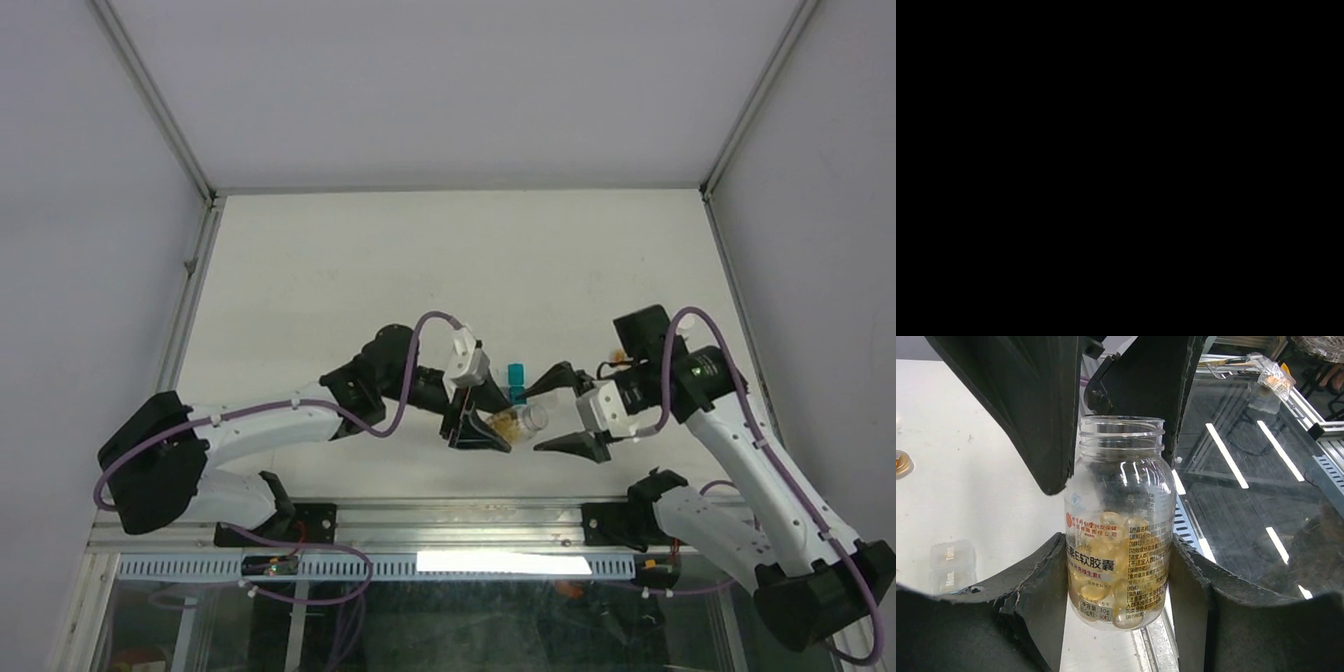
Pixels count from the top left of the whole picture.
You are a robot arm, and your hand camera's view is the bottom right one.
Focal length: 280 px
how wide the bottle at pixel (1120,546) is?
0.046 m
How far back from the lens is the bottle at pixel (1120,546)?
0.108 m
